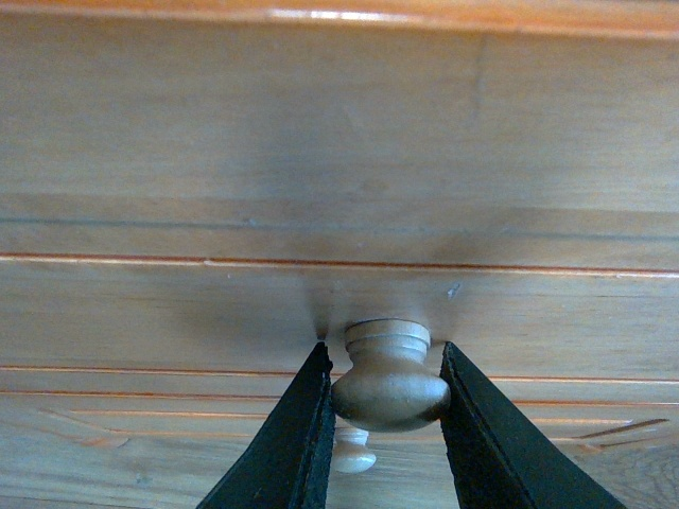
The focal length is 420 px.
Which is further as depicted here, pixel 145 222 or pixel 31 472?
pixel 31 472

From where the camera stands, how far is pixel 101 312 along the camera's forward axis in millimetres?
80

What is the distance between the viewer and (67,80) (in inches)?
1.79

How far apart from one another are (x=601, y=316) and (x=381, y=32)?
70mm

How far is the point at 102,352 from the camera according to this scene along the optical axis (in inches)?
4.07

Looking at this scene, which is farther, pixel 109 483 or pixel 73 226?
pixel 109 483

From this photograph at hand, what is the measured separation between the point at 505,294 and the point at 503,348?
2.9 centimetres

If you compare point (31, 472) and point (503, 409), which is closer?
point (503, 409)

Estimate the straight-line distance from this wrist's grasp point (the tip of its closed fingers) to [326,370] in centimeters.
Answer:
2.2

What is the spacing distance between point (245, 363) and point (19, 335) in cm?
5.1

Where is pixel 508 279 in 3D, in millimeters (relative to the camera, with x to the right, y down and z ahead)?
(28, 3, 71)

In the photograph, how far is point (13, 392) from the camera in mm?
145

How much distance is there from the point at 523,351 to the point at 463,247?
0.168ft

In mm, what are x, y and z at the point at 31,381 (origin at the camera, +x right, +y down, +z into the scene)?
(-97, 38, 131)

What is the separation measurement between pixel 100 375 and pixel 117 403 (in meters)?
0.043

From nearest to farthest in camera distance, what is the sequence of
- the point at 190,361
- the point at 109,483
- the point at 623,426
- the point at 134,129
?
the point at 134,129
the point at 190,361
the point at 623,426
the point at 109,483

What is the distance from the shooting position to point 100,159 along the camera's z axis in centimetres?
5.5

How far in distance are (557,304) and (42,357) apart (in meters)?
0.123

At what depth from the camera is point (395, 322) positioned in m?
0.087

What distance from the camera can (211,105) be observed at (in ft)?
0.157

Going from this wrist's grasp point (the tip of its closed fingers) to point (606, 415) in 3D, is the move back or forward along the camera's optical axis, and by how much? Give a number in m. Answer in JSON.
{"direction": "forward", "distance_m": 0.065}

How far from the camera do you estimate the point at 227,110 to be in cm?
4.8

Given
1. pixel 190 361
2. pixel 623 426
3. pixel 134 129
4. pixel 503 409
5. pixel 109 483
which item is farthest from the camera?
pixel 109 483

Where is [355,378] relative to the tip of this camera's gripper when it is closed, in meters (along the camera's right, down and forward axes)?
(-0.005, 0.001, -0.018)

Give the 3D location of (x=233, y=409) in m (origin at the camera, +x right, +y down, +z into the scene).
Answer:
(-0.041, 0.059, 0.164)

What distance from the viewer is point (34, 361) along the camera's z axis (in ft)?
0.364

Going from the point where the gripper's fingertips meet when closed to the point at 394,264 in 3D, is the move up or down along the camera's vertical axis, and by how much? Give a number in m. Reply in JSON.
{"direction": "up", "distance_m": 0.022}
